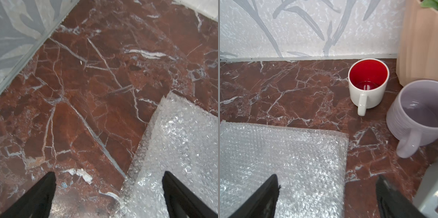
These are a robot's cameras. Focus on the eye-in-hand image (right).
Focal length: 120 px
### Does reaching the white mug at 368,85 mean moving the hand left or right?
right

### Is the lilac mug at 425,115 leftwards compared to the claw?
Nope.

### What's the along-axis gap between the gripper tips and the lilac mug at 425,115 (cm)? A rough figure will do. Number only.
18

